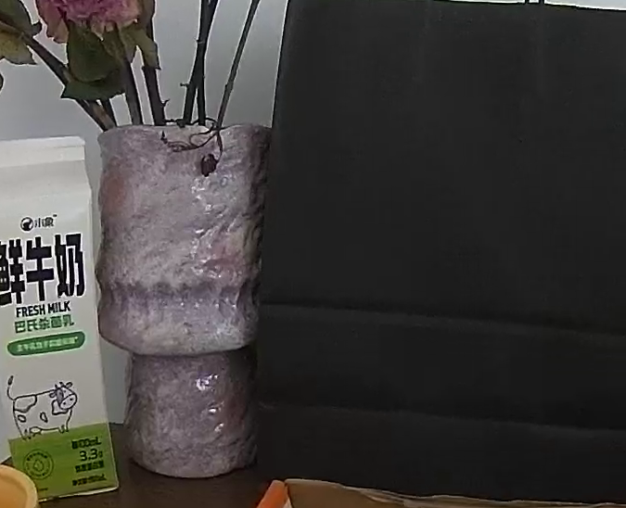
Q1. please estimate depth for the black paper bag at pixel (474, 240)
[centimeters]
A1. 40.8 cm

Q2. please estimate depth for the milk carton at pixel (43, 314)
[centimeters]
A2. 41.7 cm

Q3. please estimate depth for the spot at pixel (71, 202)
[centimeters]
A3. 42.0 cm

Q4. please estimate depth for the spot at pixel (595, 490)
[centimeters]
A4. 39.8 cm

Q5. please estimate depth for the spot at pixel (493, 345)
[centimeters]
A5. 40.9 cm

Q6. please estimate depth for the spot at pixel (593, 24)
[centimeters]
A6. 37.9 cm

